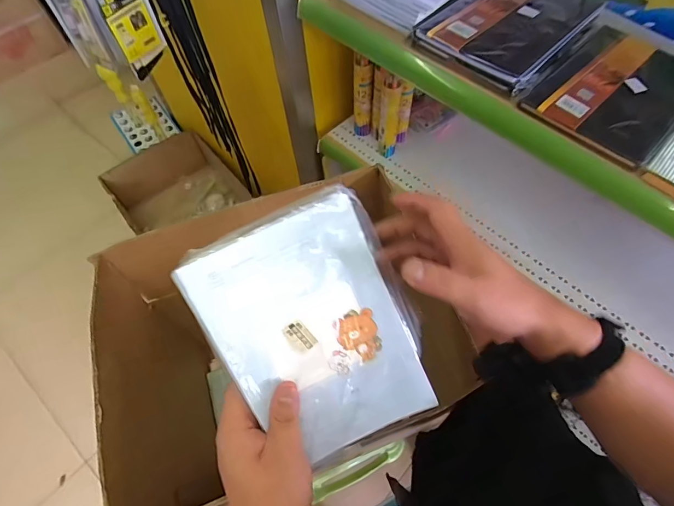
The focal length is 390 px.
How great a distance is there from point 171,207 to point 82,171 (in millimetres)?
253

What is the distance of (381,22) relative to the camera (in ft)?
1.74

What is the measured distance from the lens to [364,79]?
73.0 centimetres

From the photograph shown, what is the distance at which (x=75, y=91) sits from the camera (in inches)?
67.56

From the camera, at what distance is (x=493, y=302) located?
0.26 metres

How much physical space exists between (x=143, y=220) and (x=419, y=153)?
0.94m

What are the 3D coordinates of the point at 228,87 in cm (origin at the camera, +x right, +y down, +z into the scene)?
(-24.3, -37.2, 93.1)

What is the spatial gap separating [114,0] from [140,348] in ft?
1.74

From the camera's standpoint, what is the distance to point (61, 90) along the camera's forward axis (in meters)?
1.72

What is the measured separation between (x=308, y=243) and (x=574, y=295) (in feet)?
1.83

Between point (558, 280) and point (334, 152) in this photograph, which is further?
point (334, 152)

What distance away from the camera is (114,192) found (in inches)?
49.63

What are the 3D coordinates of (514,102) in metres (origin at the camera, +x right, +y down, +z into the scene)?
(0.207, -0.174, 0.453)

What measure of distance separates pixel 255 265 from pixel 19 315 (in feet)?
4.12

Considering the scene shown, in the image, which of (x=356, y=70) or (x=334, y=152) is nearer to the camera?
(x=356, y=70)

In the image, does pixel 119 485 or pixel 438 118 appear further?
pixel 438 118

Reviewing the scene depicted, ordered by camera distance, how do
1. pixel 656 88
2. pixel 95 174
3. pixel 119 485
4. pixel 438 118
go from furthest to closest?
1. pixel 95 174
2. pixel 438 118
3. pixel 656 88
4. pixel 119 485

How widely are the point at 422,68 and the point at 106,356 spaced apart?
52.6 cm

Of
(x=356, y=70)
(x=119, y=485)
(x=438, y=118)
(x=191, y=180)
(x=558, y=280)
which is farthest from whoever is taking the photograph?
(x=191, y=180)

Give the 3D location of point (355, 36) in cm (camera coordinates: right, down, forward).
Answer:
(2.7, -30.5, 57.4)

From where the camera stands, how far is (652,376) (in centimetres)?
27.5

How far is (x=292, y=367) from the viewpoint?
0.29 meters

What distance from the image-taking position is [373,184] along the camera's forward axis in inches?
22.41
